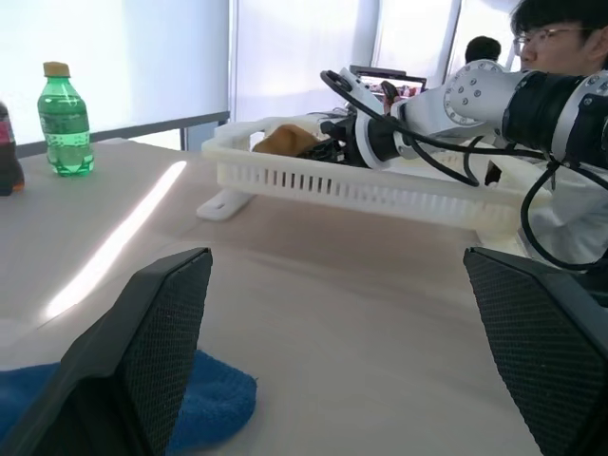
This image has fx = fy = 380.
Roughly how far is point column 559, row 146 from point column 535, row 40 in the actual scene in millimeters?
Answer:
I get 601 mm.
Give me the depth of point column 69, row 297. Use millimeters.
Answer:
Close to 310 mm.
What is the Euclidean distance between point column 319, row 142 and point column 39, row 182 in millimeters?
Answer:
Just about 422 mm.
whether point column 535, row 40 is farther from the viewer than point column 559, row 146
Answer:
yep
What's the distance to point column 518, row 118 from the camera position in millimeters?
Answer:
Close to 298 mm.
